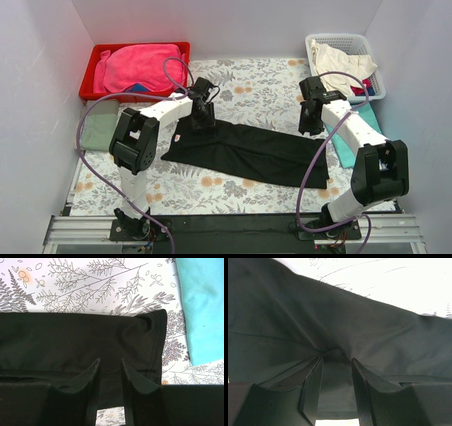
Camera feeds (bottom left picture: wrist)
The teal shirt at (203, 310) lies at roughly 7.5 inches from the camera.
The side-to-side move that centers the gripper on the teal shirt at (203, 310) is 5.1 inches right.
